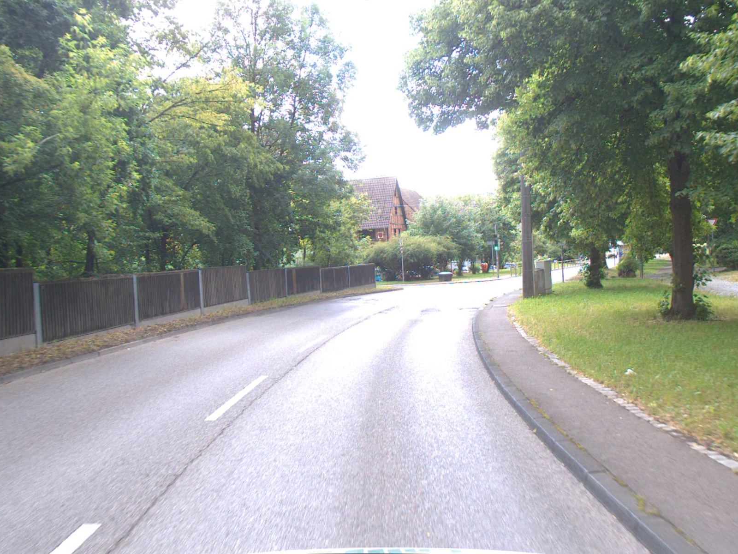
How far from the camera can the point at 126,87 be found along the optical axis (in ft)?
39.8

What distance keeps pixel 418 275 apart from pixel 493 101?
1986 inches

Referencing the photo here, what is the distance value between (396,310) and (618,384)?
16.4m

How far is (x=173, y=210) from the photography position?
19381 millimetres

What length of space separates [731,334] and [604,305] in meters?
8.30

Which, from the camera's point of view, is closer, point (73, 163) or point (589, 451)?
point (589, 451)

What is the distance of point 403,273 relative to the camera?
62.4 meters

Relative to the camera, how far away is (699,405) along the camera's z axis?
6928 millimetres

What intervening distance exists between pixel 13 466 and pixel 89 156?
6727mm

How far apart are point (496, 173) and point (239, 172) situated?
35.2ft

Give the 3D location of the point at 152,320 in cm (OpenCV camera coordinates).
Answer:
(-480, 92, 1647)

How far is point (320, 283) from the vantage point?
3109cm

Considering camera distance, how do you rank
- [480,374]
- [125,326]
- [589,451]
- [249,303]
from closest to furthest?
[589,451] → [480,374] → [125,326] → [249,303]

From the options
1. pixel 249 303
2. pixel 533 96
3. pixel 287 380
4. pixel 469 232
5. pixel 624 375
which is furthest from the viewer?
pixel 469 232

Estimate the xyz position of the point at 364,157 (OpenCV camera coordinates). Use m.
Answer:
(-0.17, -4.58, 29.91)

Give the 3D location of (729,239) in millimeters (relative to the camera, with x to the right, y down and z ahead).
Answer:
(5770, -571, 11958)

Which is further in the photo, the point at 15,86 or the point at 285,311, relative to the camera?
the point at 285,311

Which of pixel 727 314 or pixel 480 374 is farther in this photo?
pixel 727 314

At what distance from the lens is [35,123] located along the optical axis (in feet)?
34.6

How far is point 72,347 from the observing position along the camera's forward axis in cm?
1235

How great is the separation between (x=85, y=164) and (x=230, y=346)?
4633 mm

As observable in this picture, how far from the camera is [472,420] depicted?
7.71 meters

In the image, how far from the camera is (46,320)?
12.0 metres
